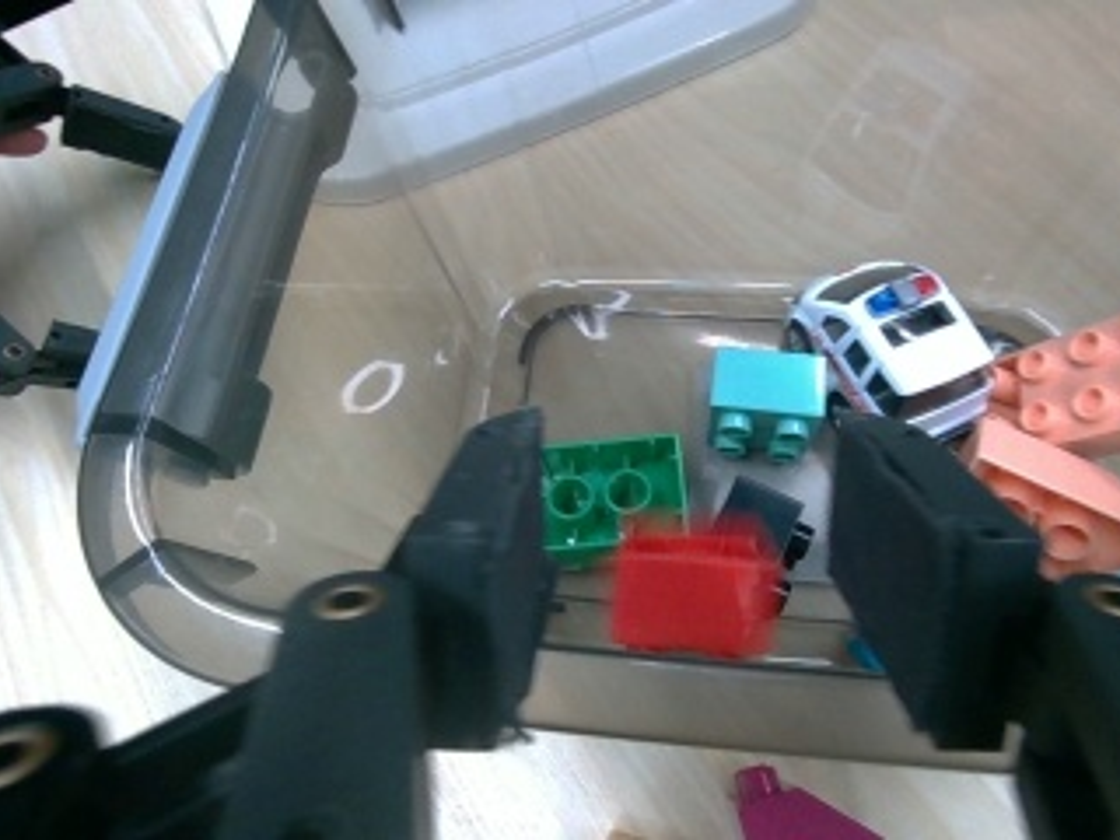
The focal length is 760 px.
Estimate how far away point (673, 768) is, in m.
0.210
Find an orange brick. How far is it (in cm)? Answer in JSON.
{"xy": [1104, 390], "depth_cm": 19.7}
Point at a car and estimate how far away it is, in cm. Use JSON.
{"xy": [876, 316], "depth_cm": 21.1}
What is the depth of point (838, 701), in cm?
9.4
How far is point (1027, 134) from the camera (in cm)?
26.8
